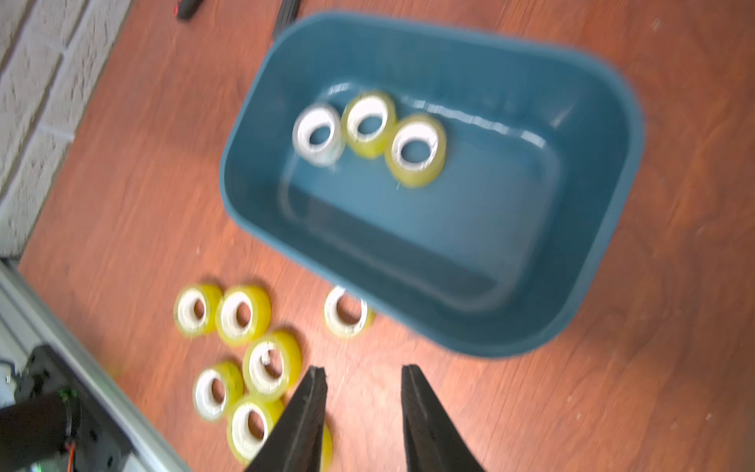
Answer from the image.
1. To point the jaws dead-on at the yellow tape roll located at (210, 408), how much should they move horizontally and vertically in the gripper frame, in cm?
14.5 centimetres to the left and 15.4 centimetres down.
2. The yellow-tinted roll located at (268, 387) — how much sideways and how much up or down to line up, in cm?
8.6 centimetres to the left and 12.2 centimetres down.
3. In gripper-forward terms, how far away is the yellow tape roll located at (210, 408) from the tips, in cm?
8.6 centimetres.
